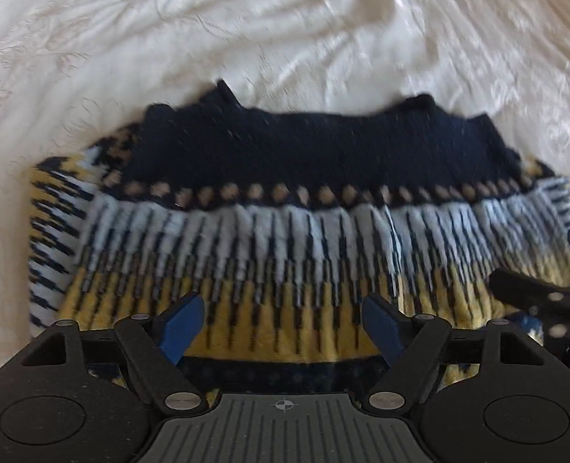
(1) I need to know: is the spot at pixel <207, 222> over 30 centimetres from the camera? Return a boolean.
Solution: False
(2) Next: the spot at pixel <221, 164> or the white embroidered bedspread at <287, 4>, which is closer to the camera?
Solution: The spot at pixel <221, 164>
(3) whats closer to the camera the spot at pixel <448, 392> or the small knitted sweater at <297, 208>
Solution: The spot at pixel <448, 392>
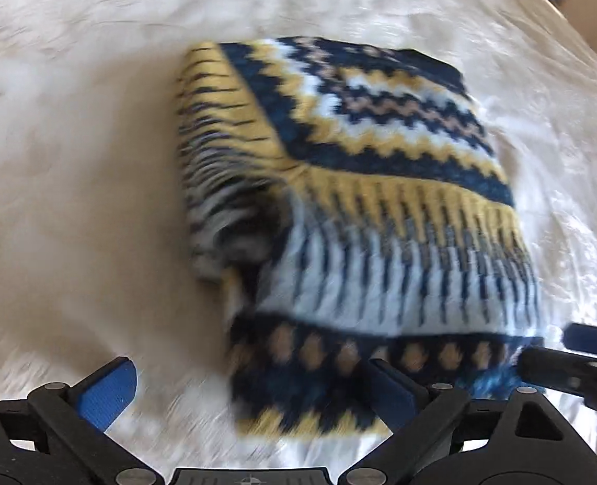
(4) I need to know: is the spot at pixel <373, 26> over 10 centimetres from the camera? Return a boolean.
Solution: True
(5) Next: the spot at pixel <228, 372> or the spot at pixel <234, 128>, which is closer to the camera?
Solution: The spot at pixel <228, 372>
(6) whats closer to the camera the spot at pixel <412, 244> or the spot at pixel <167, 27>
Solution: The spot at pixel <412, 244>
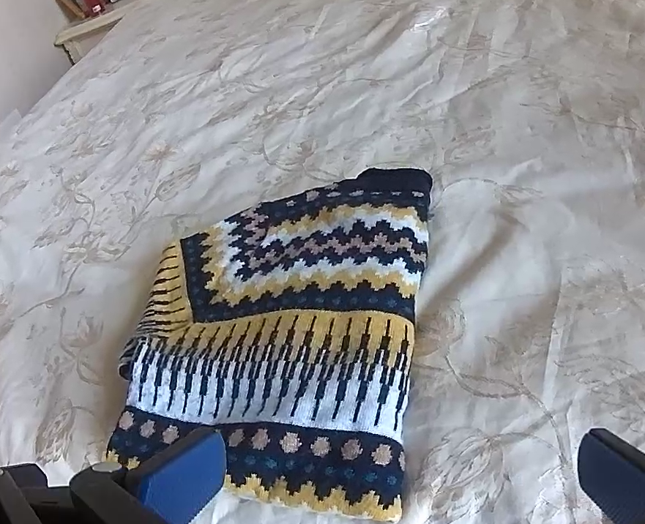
(7) I need to know: is the spot at pixel <357, 485> over 50 centimetres from the camera? Return a boolean.
Solution: False
(8) Next: the spot at pixel <88, 226> or the spot at pixel <390, 234>, which is closer to the camera?
Solution: The spot at pixel <390, 234>
(9) whats closer to the camera the spot at pixel <97, 278> or the spot at pixel <534, 380>
Solution: The spot at pixel <534, 380>
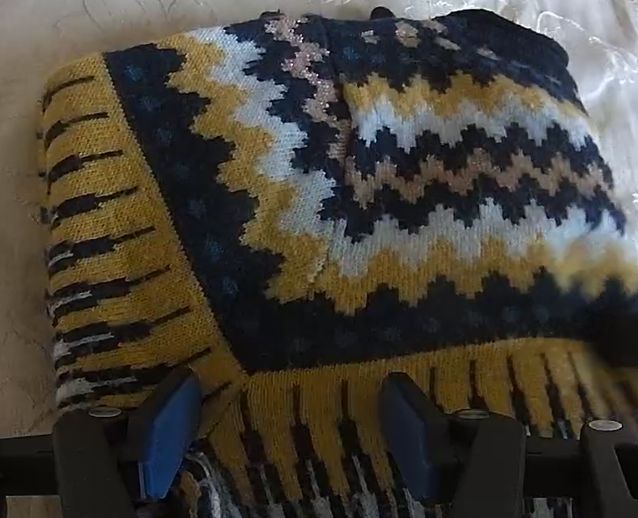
(10) I need to know: is the small knitted sweater at <380, 211> over 7.8 centimetres from the camera? Return a boolean.
Solution: True
(11) Next: the spot at pixel <223, 8> or the spot at pixel <413, 294>, which is closer to the camera?
Solution: The spot at pixel <413, 294>
(12) whats closer to the camera the spot at pixel <633, 392> or the spot at pixel <44, 358>
Solution: The spot at pixel <44, 358>
